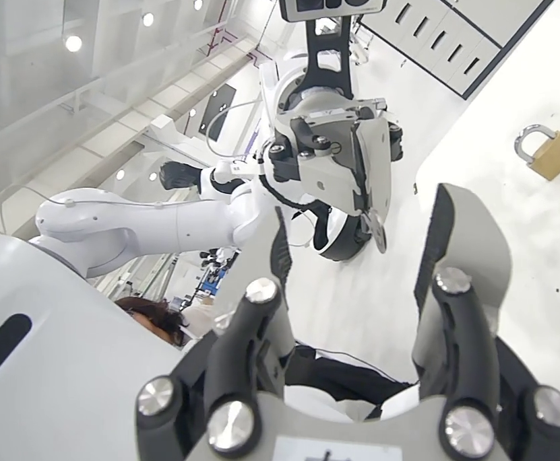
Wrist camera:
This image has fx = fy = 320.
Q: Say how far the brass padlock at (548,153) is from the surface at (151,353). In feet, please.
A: About 1.7 feet
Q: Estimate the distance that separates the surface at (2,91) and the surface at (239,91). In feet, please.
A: About 10.6 feet
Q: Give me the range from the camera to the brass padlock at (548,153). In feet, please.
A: About 0.9 feet
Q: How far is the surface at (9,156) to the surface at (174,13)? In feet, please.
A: About 9.2 feet
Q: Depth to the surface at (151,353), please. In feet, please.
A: About 1.5 feet
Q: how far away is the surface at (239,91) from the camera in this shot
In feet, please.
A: About 18.2 feet
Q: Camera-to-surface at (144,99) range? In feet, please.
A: About 16.8 feet
